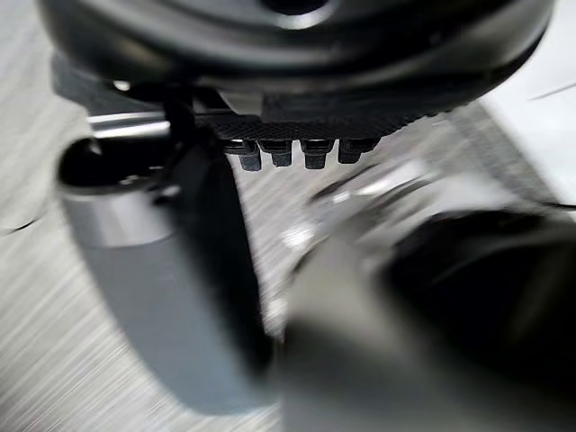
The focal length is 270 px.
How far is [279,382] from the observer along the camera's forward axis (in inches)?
3.21

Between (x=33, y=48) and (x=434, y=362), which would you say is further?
(x=33, y=48)

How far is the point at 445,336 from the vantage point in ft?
0.27

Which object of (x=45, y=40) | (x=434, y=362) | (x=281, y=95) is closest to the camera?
(x=281, y=95)

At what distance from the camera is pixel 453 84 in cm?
4.9

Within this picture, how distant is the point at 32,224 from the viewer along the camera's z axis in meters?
0.67

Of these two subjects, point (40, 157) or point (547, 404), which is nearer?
point (547, 404)

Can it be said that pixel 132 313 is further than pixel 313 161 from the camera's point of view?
No

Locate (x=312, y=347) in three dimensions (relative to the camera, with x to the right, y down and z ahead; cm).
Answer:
(0.7, 4.2, 9.0)

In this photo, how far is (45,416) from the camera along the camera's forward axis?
74.4 centimetres

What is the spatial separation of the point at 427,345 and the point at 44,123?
86.5 cm

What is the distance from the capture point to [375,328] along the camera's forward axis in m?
0.09

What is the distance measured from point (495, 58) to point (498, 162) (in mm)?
636

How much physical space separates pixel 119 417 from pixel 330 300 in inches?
36.74

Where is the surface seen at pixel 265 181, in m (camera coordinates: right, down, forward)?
(-0.058, -0.088, 0.625)

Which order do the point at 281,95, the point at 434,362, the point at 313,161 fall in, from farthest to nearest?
1. the point at 313,161
2. the point at 434,362
3. the point at 281,95

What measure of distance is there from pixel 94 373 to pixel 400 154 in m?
0.94

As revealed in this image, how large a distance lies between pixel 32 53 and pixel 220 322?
2.936 ft

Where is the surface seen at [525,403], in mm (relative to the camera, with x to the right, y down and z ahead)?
(54, 42, 62)

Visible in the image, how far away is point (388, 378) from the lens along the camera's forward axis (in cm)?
7.6

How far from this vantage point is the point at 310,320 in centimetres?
9.9

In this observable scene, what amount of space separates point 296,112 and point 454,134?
0.67 meters

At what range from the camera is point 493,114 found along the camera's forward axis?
0.52 metres
